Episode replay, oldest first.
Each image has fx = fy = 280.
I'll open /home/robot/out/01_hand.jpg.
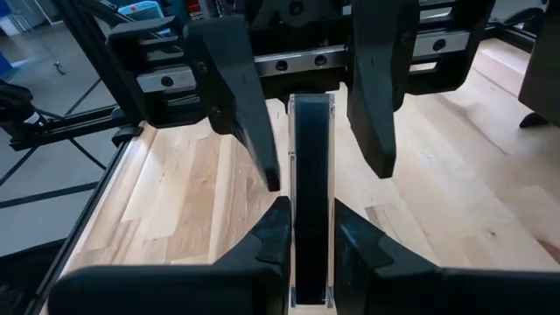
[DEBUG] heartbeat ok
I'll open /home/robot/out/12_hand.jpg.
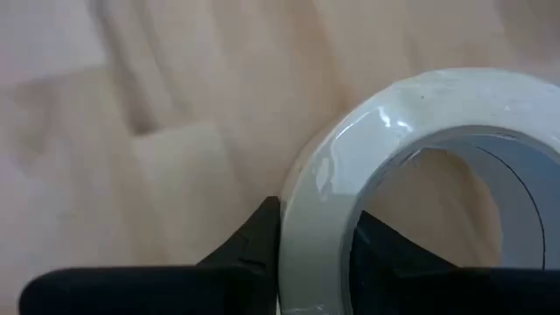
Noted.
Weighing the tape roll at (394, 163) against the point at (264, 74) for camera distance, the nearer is the tape roll at (394, 163).
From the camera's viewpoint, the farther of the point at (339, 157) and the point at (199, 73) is the point at (199, 73).
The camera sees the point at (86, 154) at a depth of 10.1 cm.
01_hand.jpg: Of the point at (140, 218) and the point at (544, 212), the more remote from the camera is the point at (140, 218).
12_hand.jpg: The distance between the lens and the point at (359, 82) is 12.1 cm.
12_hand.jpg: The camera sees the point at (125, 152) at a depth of 10.3 cm.
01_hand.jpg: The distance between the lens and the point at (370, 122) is 9.3 cm.
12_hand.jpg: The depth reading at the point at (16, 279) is 9.5 cm.
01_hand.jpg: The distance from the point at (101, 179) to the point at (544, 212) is 57.5 cm.
